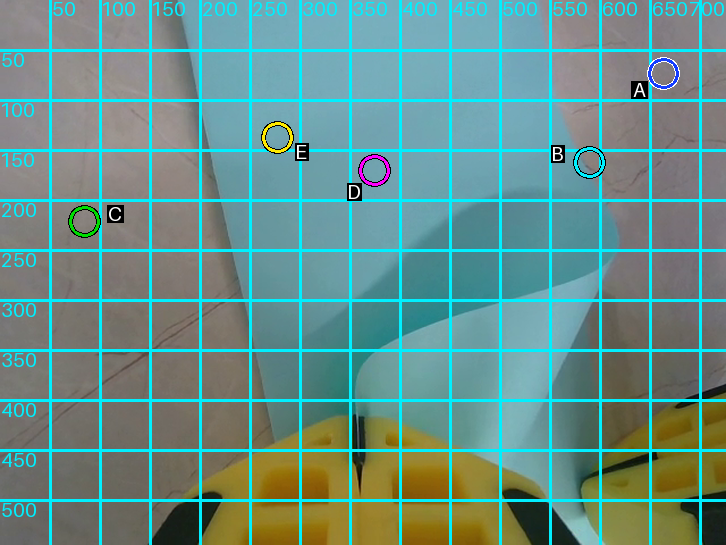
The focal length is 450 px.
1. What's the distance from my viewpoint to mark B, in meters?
0.129 m
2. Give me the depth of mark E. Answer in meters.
0.091 m
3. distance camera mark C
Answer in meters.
0.078 m
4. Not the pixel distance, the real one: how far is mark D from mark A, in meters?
0.112 m
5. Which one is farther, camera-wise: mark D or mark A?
Mark A
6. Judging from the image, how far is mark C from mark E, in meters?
0.039 m
